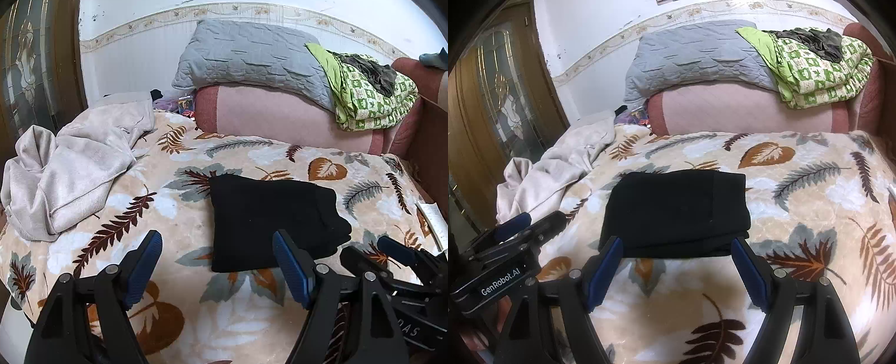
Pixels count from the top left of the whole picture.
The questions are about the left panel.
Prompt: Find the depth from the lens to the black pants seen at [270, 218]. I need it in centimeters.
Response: Roughly 25.2cm.

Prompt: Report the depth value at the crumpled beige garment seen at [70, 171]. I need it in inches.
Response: Approximately 9.9in.

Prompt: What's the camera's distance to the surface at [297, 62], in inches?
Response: Roughly 19.0in from the viewpoint.

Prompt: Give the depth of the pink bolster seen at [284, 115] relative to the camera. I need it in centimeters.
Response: The camera is 58.0cm from the pink bolster seen at [284, 115].

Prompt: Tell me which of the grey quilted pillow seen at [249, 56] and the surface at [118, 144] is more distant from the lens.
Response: The grey quilted pillow seen at [249, 56] lies farther out.

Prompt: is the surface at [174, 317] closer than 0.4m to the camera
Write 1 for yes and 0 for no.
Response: 1

